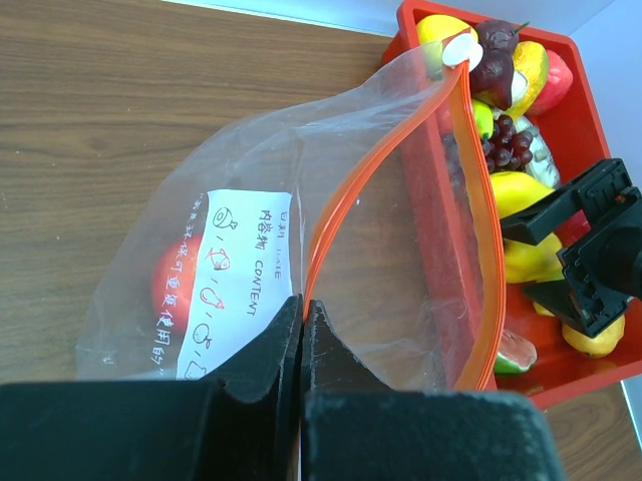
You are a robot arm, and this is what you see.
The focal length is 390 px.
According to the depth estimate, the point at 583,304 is 341 millimeters from the camera.
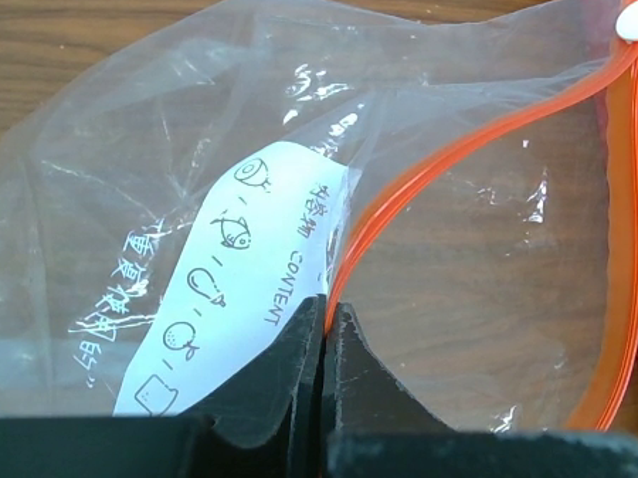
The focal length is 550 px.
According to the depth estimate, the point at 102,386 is 290 millimeters from the camera.
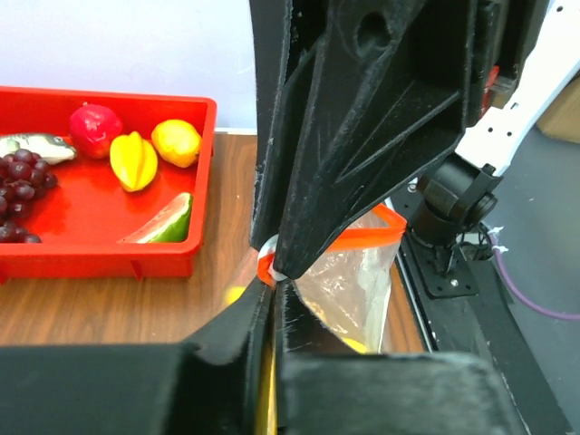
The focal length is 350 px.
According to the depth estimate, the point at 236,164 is 566 millimeters from the camera.
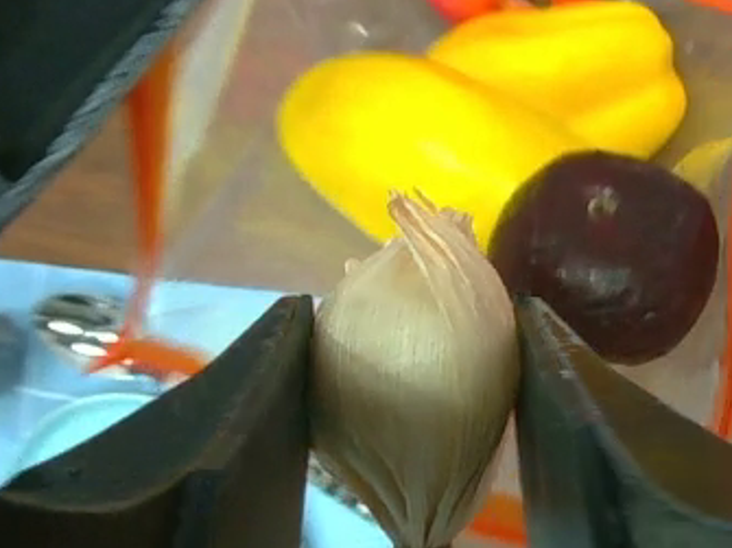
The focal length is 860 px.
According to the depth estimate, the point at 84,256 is 475 millimeters from the camera.
